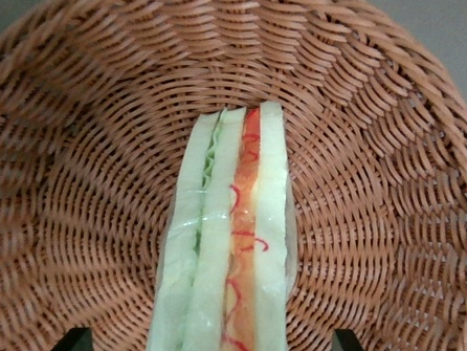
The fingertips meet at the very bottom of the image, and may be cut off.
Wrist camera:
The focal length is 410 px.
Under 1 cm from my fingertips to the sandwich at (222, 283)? Nope
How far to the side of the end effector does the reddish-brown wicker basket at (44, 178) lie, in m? 0.108 m left
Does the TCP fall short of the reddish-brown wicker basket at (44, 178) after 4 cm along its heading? Yep
